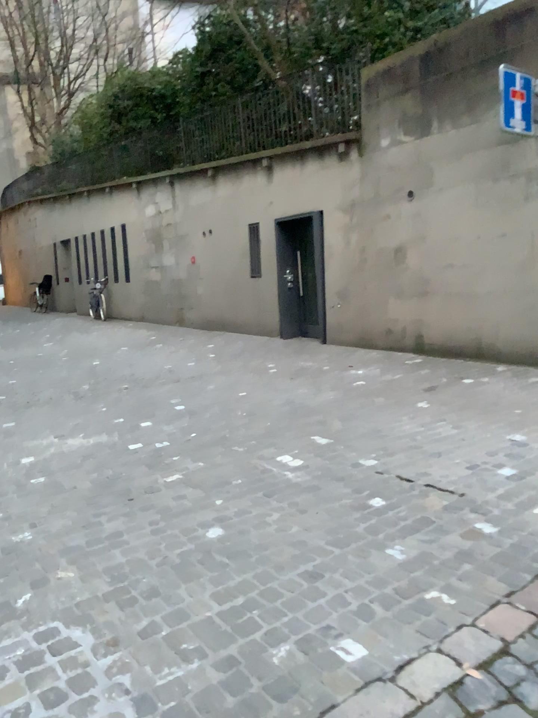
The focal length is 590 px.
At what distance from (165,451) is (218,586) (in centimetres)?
192

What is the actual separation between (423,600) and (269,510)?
105cm

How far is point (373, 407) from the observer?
481cm

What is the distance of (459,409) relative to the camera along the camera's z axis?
4508mm

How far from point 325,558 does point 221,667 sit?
2.48 feet

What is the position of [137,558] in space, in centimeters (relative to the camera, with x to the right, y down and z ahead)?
(-59, 94, 268)

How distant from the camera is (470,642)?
6.37 ft

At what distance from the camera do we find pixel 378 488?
3.21 metres

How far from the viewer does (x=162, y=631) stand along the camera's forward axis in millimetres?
2123

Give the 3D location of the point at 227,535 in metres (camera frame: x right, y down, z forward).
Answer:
(-0.19, 0.88, 2.82)

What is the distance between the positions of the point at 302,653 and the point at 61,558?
135 cm

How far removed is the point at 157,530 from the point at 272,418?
1.96 metres

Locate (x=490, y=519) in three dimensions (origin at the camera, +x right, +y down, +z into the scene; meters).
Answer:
(1.03, 0.78, 2.75)

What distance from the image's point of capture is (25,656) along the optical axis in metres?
2.06

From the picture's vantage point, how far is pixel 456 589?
7.34ft

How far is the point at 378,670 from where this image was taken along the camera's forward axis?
1840 mm

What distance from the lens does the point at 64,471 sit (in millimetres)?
4000
